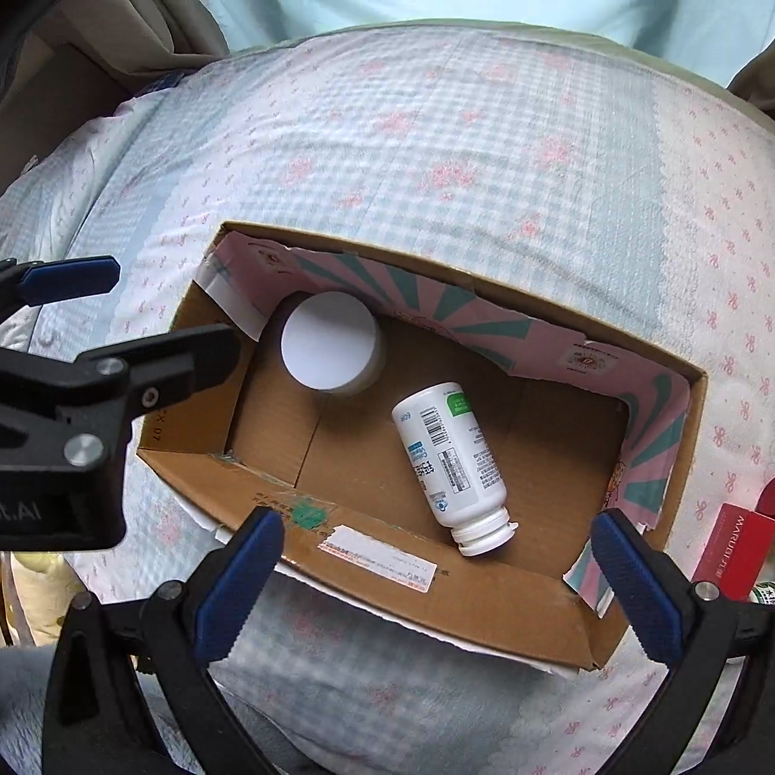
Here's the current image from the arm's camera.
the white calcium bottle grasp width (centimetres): 4.5
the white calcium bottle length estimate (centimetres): 10.4
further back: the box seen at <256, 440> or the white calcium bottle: box
